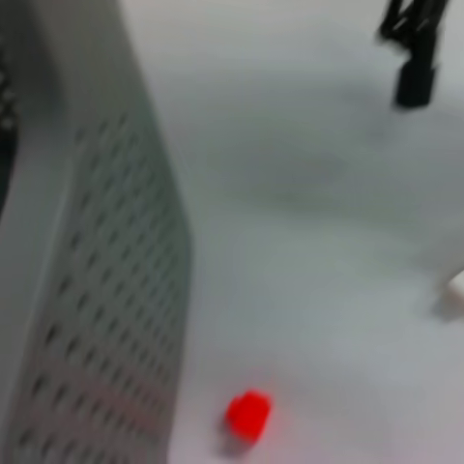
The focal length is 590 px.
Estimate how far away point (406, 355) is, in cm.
23.9
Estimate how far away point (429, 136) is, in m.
0.286
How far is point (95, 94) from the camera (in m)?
0.122
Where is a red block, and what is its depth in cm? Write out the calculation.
Pixel: (246, 415)
Opposite edges: (228, 407), (266, 421)
Size in pixels = sqrt((266 - 228)**2 + (421 - 407)**2) = 40 px
Physical size ~ 1.5 cm
Distance = focal length * physical size / size in pixels = 590 * 1.5 / 40 = 22.1 cm
